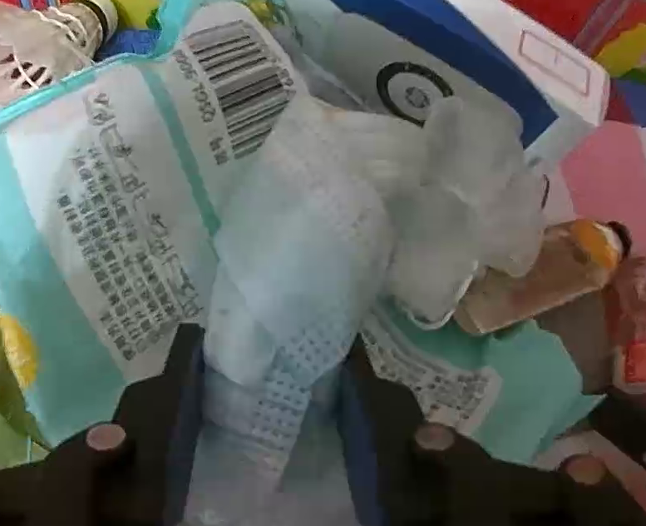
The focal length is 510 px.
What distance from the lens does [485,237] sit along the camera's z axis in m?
0.161

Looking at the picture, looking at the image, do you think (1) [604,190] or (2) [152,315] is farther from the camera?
(1) [604,190]

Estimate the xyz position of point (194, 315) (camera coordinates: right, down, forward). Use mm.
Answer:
(-31, 13, 122)

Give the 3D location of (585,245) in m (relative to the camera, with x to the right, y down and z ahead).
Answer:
(0.116, -0.005, 0.204)

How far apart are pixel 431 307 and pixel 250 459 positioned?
3.35 inches

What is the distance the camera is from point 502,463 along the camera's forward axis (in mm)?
80

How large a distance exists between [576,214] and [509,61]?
4.34 inches

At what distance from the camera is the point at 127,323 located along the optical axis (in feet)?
0.363

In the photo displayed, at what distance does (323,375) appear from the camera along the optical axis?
105 millimetres

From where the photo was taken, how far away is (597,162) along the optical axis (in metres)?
0.241

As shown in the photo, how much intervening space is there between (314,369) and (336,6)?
0.120 metres

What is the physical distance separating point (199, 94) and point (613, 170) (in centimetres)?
22.7

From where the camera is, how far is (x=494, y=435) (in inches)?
5.27

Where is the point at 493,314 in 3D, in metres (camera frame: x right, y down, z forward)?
(0.059, 0.019, 0.170)

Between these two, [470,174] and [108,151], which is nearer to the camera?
[108,151]

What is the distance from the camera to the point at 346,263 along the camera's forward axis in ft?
0.365

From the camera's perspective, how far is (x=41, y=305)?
0.098 meters

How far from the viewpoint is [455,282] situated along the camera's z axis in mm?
162

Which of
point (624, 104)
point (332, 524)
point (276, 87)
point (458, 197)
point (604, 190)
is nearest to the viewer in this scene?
point (332, 524)

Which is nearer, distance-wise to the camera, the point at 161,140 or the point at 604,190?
the point at 161,140

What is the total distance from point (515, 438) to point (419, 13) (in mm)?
130

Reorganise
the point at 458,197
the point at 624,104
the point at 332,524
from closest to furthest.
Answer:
the point at 332,524 < the point at 458,197 < the point at 624,104

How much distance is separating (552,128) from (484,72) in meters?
0.030
